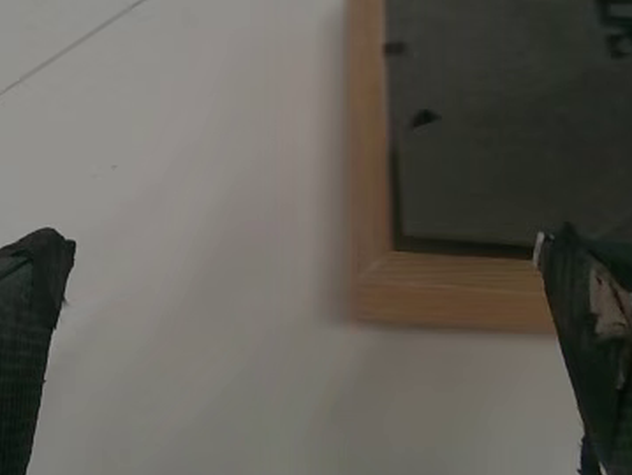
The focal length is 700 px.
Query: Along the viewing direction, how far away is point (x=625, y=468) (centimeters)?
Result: Roughly 8.4 centimeters.
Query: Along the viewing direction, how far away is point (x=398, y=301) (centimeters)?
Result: Roughly 15.0 centimeters.
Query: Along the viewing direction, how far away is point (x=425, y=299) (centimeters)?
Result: Roughly 14.9 centimeters.
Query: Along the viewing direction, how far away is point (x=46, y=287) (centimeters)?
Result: Roughly 9.1 centimeters.
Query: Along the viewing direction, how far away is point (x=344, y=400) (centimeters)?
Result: Roughly 15.2 centimeters.
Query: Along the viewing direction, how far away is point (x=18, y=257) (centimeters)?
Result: Roughly 8.3 centimeters.
